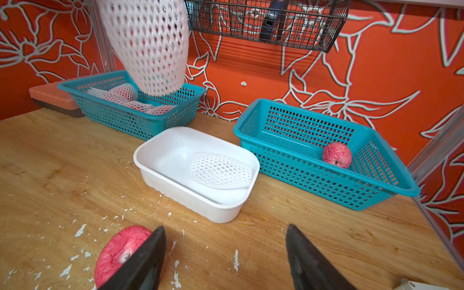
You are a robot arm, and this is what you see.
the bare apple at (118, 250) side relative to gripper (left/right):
left
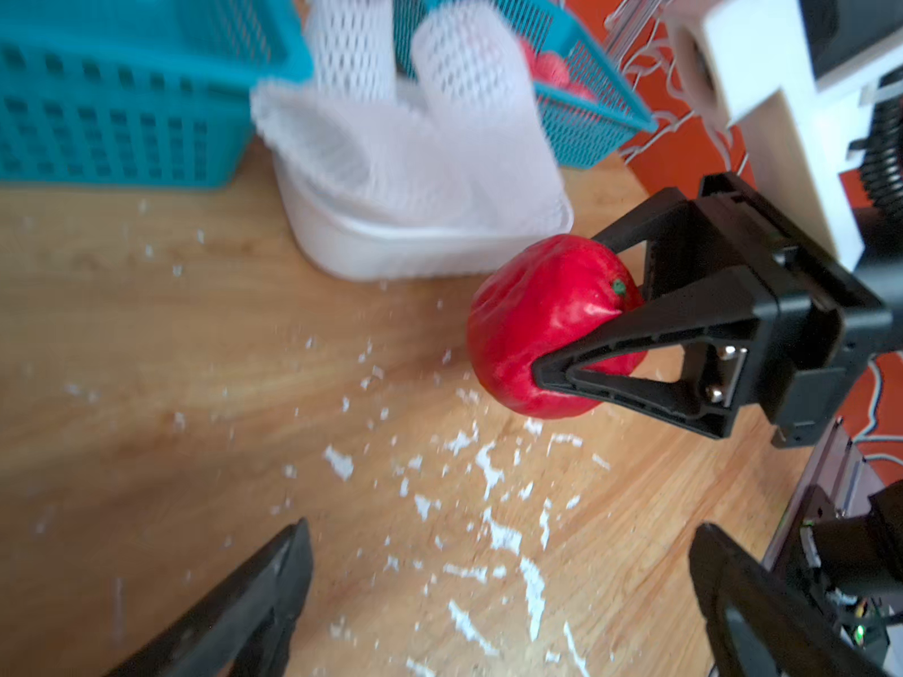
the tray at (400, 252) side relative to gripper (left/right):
left
